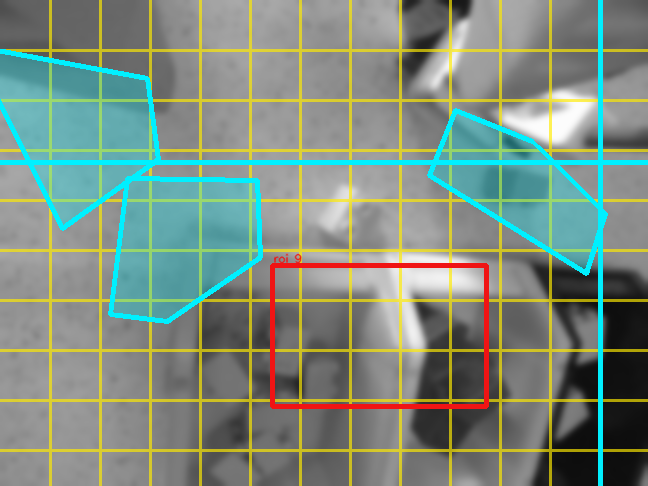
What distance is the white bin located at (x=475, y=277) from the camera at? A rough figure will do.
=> 267 millimeters
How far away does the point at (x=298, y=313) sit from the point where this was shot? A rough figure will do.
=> 265 millimeters
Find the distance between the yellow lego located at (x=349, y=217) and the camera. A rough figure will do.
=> 239 millimeters
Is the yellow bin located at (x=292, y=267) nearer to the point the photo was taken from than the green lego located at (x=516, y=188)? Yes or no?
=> yes
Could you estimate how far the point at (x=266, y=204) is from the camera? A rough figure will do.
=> 252 millimeters
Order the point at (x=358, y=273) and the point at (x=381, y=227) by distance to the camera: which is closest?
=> the point at (x=358, y=273)
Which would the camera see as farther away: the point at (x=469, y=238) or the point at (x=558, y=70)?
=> the point at (x=469, y=238)
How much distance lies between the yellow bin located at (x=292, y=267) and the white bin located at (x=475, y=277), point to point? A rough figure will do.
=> 127 millimeters
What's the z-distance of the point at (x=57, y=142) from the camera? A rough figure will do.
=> 209 millimeters
